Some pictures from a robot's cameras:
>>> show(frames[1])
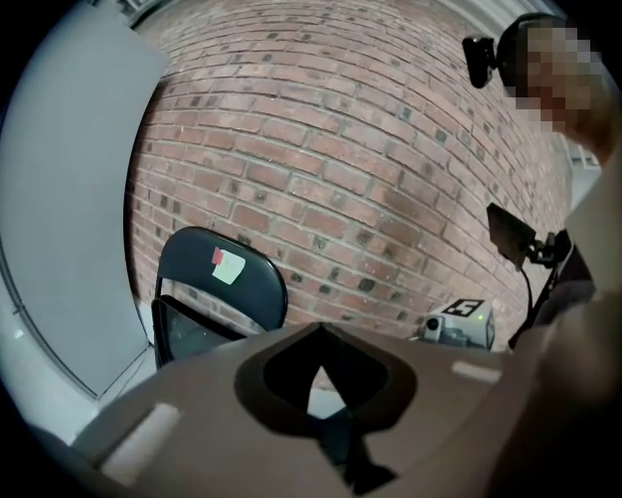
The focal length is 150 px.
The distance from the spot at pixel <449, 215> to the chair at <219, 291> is 688 millimeters.
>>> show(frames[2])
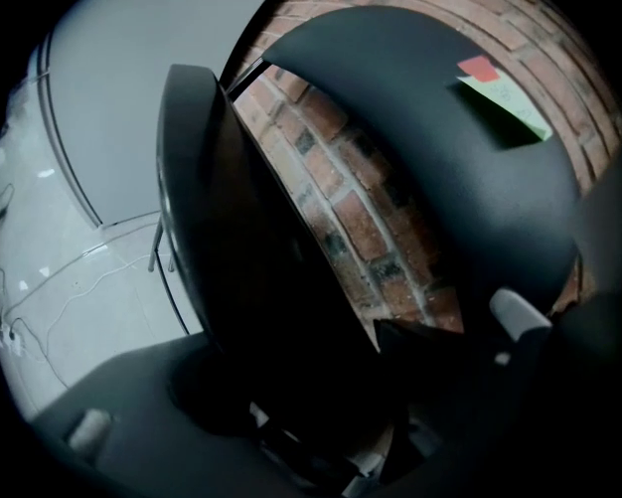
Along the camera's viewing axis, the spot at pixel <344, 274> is 260 millimeters out.
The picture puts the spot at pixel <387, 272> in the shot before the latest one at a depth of 385 millimeters.
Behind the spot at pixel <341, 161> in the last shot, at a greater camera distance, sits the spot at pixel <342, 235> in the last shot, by 39 millimeters.
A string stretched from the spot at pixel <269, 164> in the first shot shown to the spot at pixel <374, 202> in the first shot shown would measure 273 millimeters.
